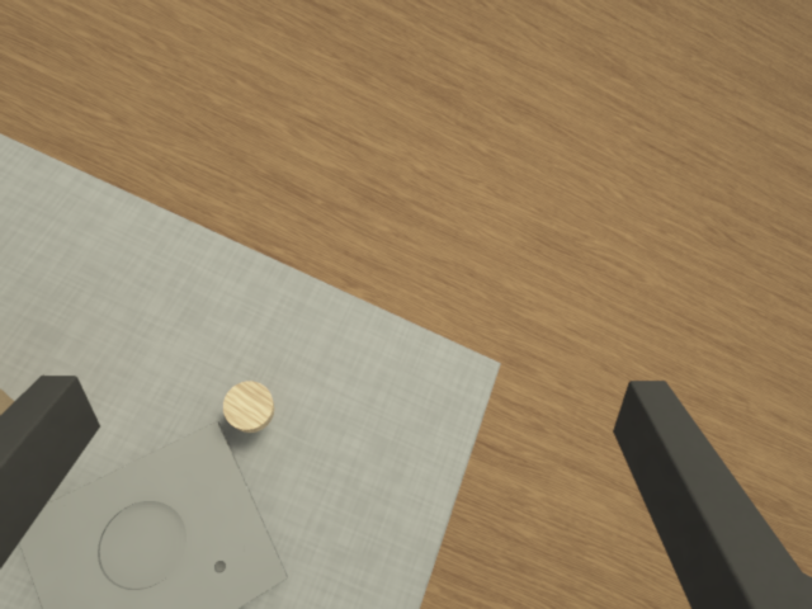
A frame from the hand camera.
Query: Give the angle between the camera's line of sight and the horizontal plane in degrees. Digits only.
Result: 68
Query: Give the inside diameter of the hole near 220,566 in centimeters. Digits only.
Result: 0.8
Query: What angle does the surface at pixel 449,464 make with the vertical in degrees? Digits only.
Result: 90
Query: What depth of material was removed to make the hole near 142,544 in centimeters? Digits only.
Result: 0.4
